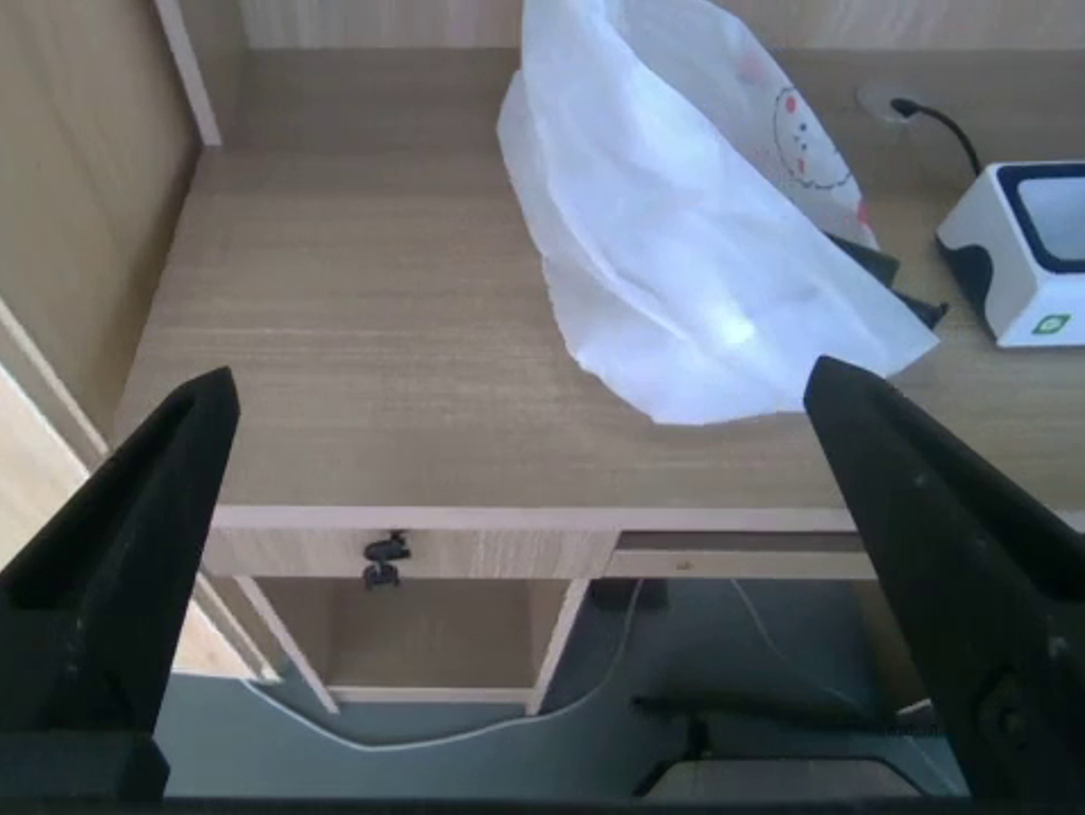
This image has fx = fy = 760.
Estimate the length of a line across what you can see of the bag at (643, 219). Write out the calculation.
True size ≈ 20.7 cm
Endpoints: (544, 271), (820, 129)
Size in pixels = √((820 − 544)² + (271 − 129)²) = 310 px
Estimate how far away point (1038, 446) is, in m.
0.45
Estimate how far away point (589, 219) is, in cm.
43.6
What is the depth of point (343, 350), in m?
0.48
